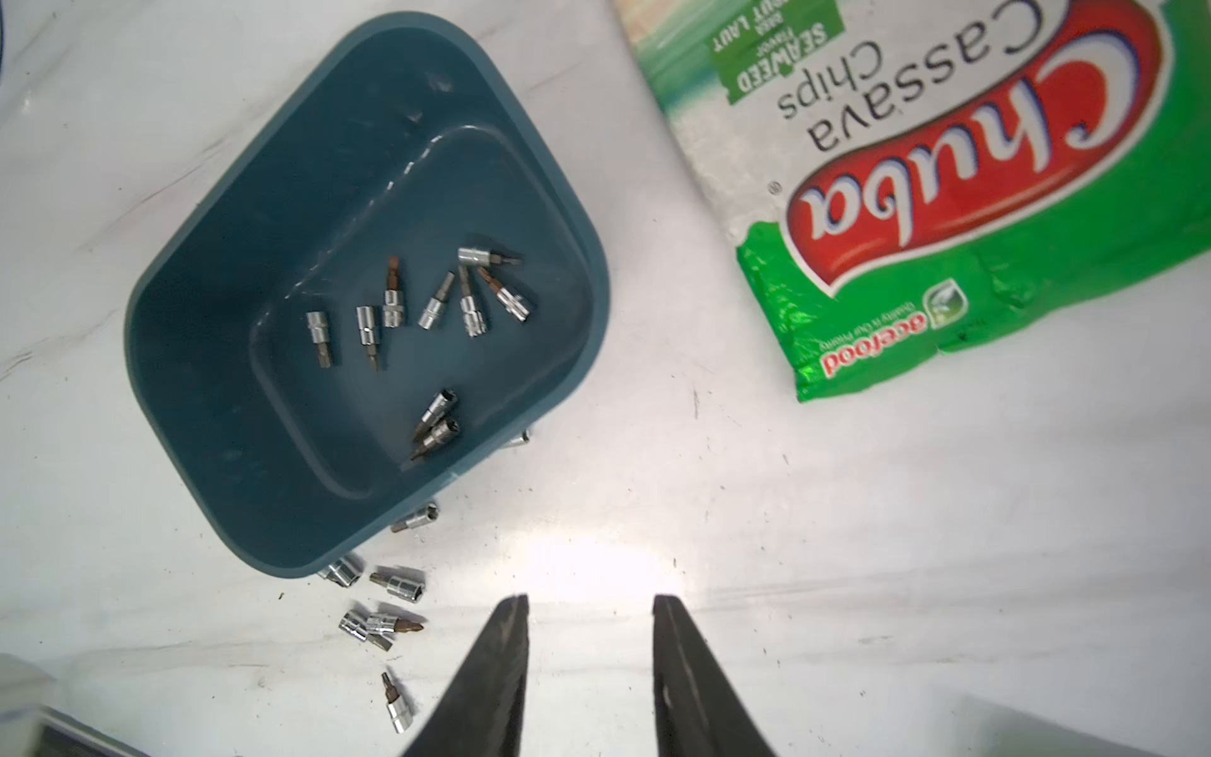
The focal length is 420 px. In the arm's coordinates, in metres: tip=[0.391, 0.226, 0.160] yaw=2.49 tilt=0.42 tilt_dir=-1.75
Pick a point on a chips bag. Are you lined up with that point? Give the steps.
Chips bag: pixel (952, 161)
Where the gripper would land: (646, 452)
Offset right in the picture ≈ 0.126 m
Offset up in the picture ≈ 0.127 m
Picture right, in the arm's axes = (cos(yaw), sin(yaw)) = (cos(2.49), sin(2.49)) = (-0.795, 0.606)
Picture up, in the arm's axes = (-sin(yaw), cos(yaw)) = (-0.606, -0.795)
Move = offset right × picture right + offset up × picture up = 0.126 × (-0.795, 0.606) + 0.127 × (-0.606, -0.795) = (-0.177, -0.025) m
Goal = tip + move = (0.391, 0.226) + (-0.177, -0.025) = (0.214, 0.201) m
Distance to move = √((-0.177)² + (-0.025)²) = 0.179 m
Lined up (within 0.02 m)? 0.179 ≥ 0.02, so no
